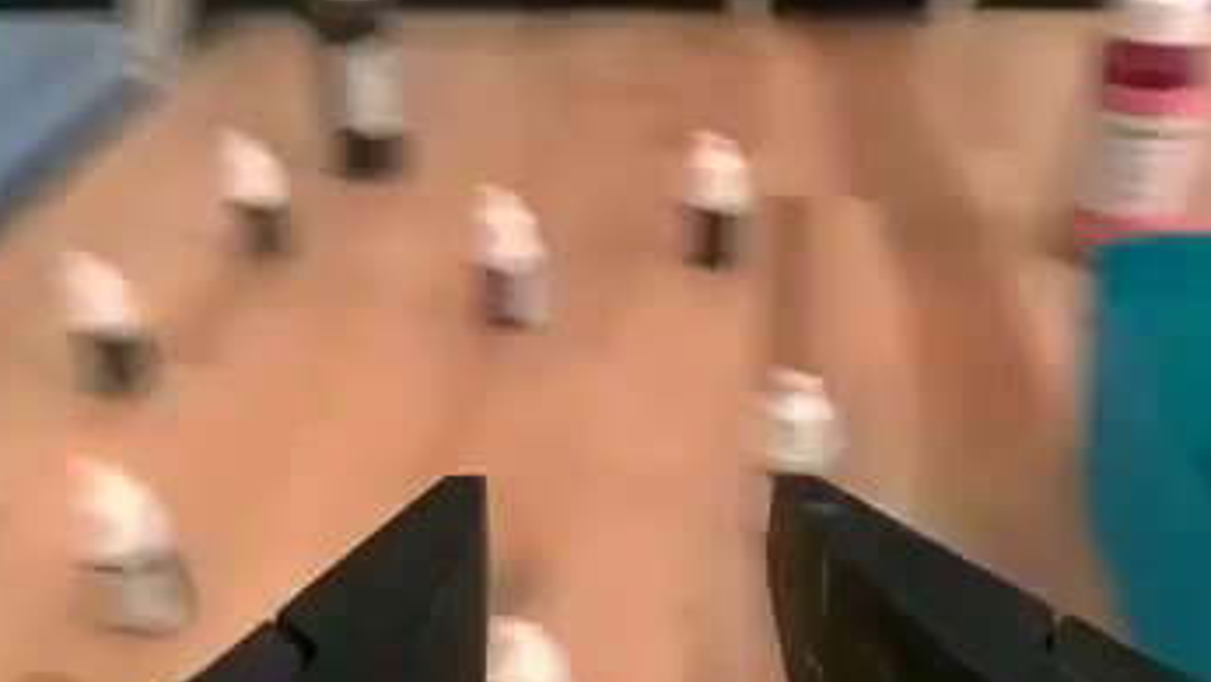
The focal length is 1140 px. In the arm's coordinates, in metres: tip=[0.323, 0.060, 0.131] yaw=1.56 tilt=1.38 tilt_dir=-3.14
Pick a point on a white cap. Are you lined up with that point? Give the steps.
White cap: pixel (526, 669)
Where the gripper would land if lowered straight down: below the image
Error right in the image ≈ -0.020 m
Error up in the image ≈ 0.078 m
Image right, in the arm's axes = (cos(yaw), sin(yaw)) = (cos(1.56), sin(1.56)) = (0.011, 1.000)
Image up, in the arm's axes = (-sin(yaw), cos(yaw)) = (-1.000, 0.011)
Move = error right × image right + error up × image up = -0.020 × (0.011, 1.000) + 0.078 × (-1.000, 0.011) = (-0.078, -0.019) m
Target = tip + move = (0.323, 0.060) + (-0.078, -0.019) = (0.245, 0.041) m
Distance to move = √((-0.078)² + (-0.019)²) = 0.080 m
Lined up (within 0.02 m)? 0.080 ≥ 0.02, so no
